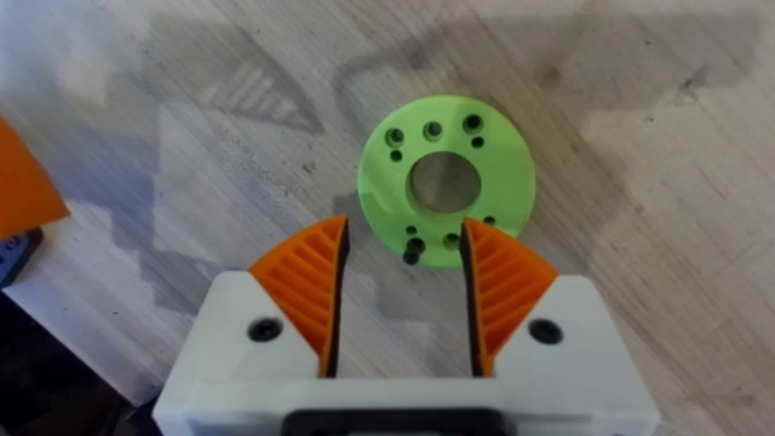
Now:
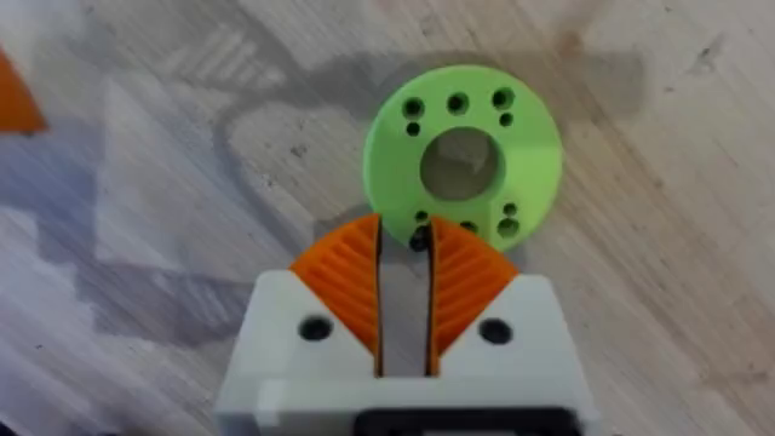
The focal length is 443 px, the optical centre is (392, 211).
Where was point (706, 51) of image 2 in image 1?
[688, 82]
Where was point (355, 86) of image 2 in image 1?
[354, 114]
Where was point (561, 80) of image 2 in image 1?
[541, 110]
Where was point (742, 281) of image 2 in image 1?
[729, 305]
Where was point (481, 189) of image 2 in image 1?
[462, 206]
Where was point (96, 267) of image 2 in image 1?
[154, 254]
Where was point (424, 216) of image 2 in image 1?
[414, 229]
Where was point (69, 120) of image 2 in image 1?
[133, 138]
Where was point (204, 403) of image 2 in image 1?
hidden
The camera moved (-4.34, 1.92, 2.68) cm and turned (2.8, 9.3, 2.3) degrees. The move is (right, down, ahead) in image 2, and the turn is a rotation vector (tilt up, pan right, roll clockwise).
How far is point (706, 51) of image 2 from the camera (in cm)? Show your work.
Match in image 1: (688, 82)
Lens distortion: small
Without the rotation = (688, 82) rotated by (-2.8, -9.3, -2.3) degrees = (586, 106)
Parallax in x = 586 - 706 = -120 px
Pixels from centre = 586 - 392 = 194 px
Depth = (focal length * move right - pixels from centre * move ahead) / parallax = (443 * (-4.34) - 194 * 2.68) / (-120) = (-1922.62 - 519.92) / (-120) = -2442.54 / (-120) = 20.4 cm
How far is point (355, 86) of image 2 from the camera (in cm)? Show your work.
Match in image 1: (354, 114)
Lens distortion: small
Without the rotation = (354, 114) rotated by (-2.8, -9.3, -2.3) degrees = (277, 137)
Parallax in x = 277 - 355 = -78 px
Pixels from centre = 277 - 392 = -115 px
Depth = (focal length * move right - pixels from centre * move ahead) / parallax = (443 * (-4.34) - (-115) * 2.68) / (-78) = (-1922.62 - (-308.2)) / (-78) = -1614.42 / (-78) = 20.7 cm
